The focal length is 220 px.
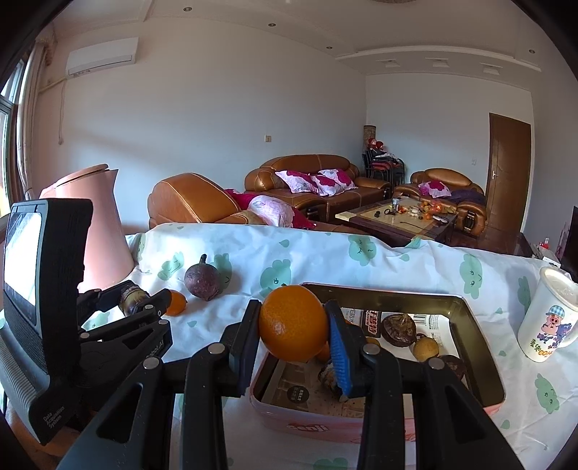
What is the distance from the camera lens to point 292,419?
113mm

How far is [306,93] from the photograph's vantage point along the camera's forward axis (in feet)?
9.181

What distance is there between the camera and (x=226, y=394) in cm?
6.3

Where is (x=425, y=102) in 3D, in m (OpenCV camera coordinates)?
(2.523, -2.773, 2.935)

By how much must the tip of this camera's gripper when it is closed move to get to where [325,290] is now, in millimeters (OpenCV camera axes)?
(37, 9, 113)

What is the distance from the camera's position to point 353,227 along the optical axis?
159.5cm

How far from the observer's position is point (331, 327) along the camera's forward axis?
0.099 meters

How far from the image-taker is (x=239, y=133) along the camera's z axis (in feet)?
7.804

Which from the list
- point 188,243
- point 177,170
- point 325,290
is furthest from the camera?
point 177,170

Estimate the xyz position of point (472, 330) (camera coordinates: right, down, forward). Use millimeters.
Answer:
(187, 84, 160)

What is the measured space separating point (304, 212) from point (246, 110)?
154.2 cm

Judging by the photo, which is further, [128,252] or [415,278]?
[128,252]

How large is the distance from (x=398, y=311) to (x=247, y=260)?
0.216 meters

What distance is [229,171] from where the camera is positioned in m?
2.461

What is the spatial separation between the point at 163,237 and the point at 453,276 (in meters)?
0.475

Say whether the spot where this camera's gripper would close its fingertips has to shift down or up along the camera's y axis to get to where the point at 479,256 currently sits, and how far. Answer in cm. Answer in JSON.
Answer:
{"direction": "up", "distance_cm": 2.5}

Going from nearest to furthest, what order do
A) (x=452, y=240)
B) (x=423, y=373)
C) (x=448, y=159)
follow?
(x=423, y=373), (x=452, y=240), (x=448, y=159)

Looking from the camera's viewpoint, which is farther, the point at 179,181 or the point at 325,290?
the point at 179,181

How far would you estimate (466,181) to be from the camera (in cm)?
268.7

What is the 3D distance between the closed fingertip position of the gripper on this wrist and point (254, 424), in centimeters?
10.9

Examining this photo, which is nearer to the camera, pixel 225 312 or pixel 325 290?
pixel 325 290

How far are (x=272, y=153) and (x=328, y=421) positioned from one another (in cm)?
303.2

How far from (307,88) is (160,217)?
2.861m

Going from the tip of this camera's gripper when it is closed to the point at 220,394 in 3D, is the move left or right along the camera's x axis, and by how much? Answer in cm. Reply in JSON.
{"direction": "left", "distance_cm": 2.5}

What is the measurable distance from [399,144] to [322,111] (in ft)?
5.536

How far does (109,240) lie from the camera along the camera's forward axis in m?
0.298

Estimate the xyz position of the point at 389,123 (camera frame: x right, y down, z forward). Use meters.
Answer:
(1.955, -2.508, 3.613)
